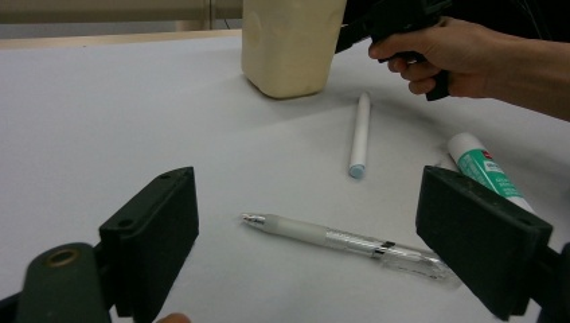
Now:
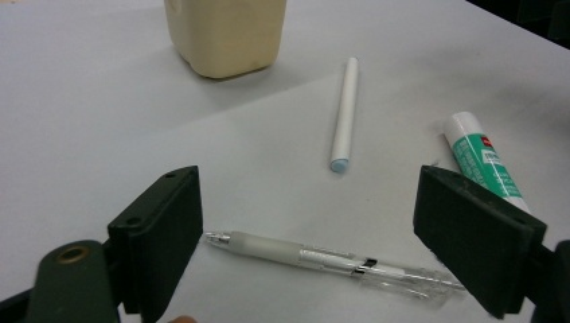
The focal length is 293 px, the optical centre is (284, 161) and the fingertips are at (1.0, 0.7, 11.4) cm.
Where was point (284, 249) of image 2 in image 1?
[312, 231]
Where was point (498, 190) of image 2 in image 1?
[501, 192]
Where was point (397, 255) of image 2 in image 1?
[412, 243]
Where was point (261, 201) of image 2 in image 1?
[290, 195]
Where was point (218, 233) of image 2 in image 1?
[254, 215]
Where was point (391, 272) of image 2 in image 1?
[409, 254]
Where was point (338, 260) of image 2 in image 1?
[360, 241]
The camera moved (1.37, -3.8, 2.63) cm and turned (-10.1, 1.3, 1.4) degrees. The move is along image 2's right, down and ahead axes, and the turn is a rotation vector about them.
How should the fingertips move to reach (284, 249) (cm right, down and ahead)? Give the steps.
Same point in image 1: (312, 231)
Lens distortion: small
Corrected for the turn = (312, 231) rotated by (10.1, -1.3, -1.4) degrees = (306, 177)
Parallax in y = 177 − 249 = -72 px
Pixels from centre = 177 − 161 = 16 px
Depth = (focal length × move down − pixels from centre × move ahead) / parallax = (293 × (-3.8) − 16 × 2.63) / (-72) = (-1113.4 − 42.08) / (-72) = -1155.48 / (-72) = 16.0 cm
Right of the camera = (x − centre x) × depth / focal length = (284 − 284) × 16.0 / 293 = 0.0 cm
Down from the camera = (y − centre y) × depth / focal length = (249 − 161) × 16.0 / 293 = 4.8 cm
From the fingertips = (right, down, depth) − fingertips = (0.0, 4.8, 16.0) − (1.0, 0.7, 11.4) = (-1.0, 4.1, 4.6) cm
Would closing now pinch that exact spot? no
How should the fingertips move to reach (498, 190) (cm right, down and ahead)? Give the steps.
Same point in image 1: (501, 192)
Lens distortion: small
Corrected for the turn = (501, 192) rotated by (10.1, -1.3, -1.4) degrees = (491, 135)
Parallax in y = 135 − 190 = -55 px
Pixels from centre = 135 − 161 = -26 px
Depth = (focal length × move down − pixels from centre × move ahead) / parallax = (293 × (-3.8) − (-26) × 2.63) / (-55) = (-1113.4 − (-68.38)) / (-55) = -1045.02 / (-55) = 19.0 cm
Right of the camera = (x − centre x) × depth / focal length = (498 − 284) × 19.0 / 293 = 13.9 cm
Down from the camera = (y − centre y) × depth / focal length = (190 − 161) × 19.0 / 293 = 1.9 cm
From the fingertips = (right, down, depth) − fingertips = (13.9, 1.9, 19.0) − (1.0, 0.7, 11.4) = (12.9, 1.2, 7.6) cm
Would closing now pinch that exact spot? no
